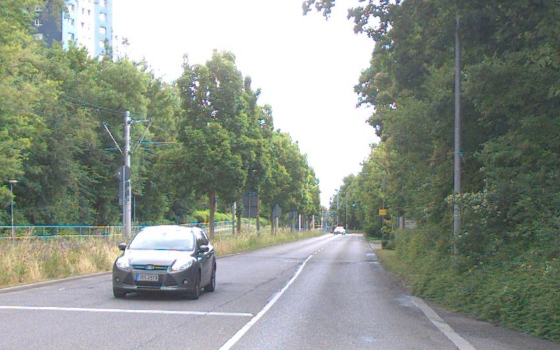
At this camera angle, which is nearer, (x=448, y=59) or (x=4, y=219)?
(x=448, y=59)

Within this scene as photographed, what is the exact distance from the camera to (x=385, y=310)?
803 inches

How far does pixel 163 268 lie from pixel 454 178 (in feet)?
23.4

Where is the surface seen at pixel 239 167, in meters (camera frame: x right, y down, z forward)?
(-2.21, -0.38, 57.32)

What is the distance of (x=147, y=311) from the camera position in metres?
19.1

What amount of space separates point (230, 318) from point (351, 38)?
35.9ft

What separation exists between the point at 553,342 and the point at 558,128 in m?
6.35

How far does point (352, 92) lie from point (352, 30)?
26.0m

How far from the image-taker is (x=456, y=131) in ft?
78.7

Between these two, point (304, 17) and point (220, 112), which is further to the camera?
point (220, 112)

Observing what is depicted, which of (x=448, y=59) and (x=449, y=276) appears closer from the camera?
(x=449, y=276)

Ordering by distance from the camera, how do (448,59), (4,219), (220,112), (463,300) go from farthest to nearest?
(4,219) → (220,112) → (448,59) → (463,300)

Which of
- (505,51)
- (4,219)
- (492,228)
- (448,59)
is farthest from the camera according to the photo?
(4,219)

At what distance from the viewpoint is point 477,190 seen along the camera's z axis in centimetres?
2484

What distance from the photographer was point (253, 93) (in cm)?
7036

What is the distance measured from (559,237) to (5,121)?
4768 cm

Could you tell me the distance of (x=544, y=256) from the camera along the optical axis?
687 inches

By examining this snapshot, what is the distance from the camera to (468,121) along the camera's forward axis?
25033mm

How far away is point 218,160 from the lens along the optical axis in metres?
56.6

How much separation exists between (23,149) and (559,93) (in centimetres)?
4875

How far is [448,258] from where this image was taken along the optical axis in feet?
80.9

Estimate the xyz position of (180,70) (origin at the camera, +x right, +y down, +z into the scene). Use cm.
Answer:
(-556, -557, 5904)

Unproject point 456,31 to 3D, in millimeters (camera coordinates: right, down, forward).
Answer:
(4007, -3090, 23920)
